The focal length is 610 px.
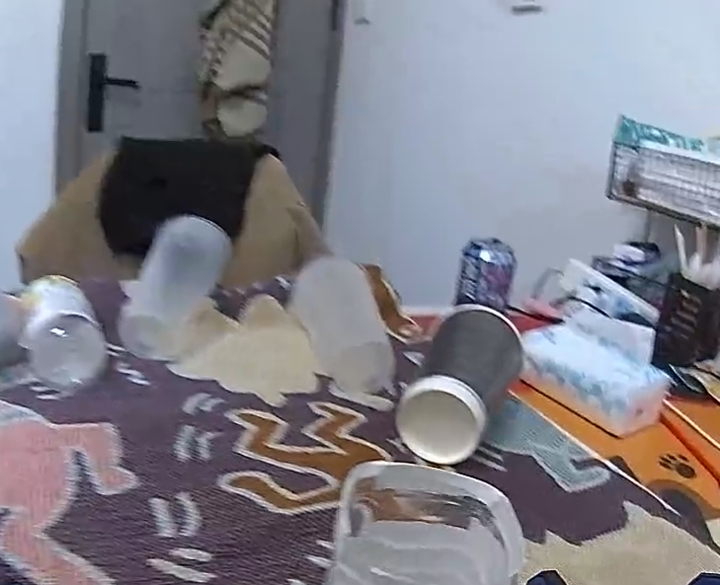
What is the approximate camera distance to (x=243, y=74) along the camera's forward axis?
165.9cm

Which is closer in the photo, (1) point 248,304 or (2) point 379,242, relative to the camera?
(1) point 248,304

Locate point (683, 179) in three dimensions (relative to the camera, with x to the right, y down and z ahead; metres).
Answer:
(0.482, -0.187, 0.805)

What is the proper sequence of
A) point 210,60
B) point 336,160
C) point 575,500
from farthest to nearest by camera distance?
point 336,160 > point 210,60 > point 575,500

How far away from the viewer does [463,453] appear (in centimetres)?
41.3

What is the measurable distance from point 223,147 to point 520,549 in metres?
1.051

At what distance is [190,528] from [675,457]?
17.50 inches

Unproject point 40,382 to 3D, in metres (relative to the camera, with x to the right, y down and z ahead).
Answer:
(-0.263, 0.067, 0.448)

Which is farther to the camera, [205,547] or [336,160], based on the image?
[336,160]

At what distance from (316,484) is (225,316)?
0.293 metres

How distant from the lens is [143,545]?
0.289 metres

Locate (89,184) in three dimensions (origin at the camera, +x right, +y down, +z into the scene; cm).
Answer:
(-50.7, -22.4, 107.8)

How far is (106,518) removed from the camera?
0.305 meters

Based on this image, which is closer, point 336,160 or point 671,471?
point 671,471

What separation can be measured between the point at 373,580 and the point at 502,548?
5.0cm

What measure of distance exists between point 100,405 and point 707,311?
2.471 ft

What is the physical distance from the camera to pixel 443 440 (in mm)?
418

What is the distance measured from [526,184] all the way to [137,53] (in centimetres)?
115.5

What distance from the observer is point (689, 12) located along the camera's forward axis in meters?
0.907

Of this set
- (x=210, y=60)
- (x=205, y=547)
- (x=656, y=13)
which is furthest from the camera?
(x=210, y=60)

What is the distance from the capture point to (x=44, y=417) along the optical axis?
395 millimetres

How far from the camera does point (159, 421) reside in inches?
16.51

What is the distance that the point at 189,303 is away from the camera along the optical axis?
0.572 metres
